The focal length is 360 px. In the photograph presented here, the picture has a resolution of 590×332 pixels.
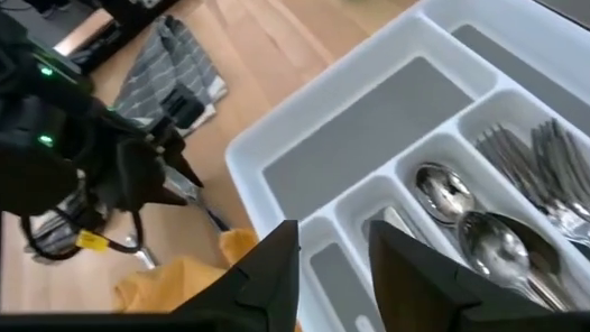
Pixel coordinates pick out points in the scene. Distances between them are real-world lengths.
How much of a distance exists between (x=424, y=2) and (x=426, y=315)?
35.7 centimetres

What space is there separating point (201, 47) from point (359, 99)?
0.29m

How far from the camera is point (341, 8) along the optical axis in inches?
18.76

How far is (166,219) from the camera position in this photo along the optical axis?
0.44 meters

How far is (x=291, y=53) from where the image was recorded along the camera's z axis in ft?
1.57

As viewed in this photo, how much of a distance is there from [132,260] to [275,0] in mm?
409

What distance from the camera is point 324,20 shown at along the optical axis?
1.577ft

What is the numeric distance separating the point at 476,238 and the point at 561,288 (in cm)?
5.9

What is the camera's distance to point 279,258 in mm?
77

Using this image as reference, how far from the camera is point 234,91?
49.3 centimetres

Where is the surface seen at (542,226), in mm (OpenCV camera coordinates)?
(165, 40, 238)

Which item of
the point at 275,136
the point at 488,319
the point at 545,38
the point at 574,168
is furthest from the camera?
the point at 275,136

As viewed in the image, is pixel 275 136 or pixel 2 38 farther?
pixel 275 136

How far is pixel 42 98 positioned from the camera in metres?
0.27

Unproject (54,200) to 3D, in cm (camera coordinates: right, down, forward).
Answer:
(-17.3, 2.5, 26.3)

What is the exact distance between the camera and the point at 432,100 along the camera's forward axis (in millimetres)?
356

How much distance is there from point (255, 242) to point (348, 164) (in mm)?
119

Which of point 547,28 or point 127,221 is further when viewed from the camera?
point 127,221

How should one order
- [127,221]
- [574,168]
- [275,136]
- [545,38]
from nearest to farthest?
[574,168] < [545,38] < [275,136] < [127,221]

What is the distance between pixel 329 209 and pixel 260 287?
0.24 metres

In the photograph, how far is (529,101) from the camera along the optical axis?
275 millimetres

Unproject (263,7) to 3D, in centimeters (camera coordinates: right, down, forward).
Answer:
(-4.7, -23.6, 55.0)

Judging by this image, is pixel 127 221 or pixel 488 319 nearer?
pixel 488 319
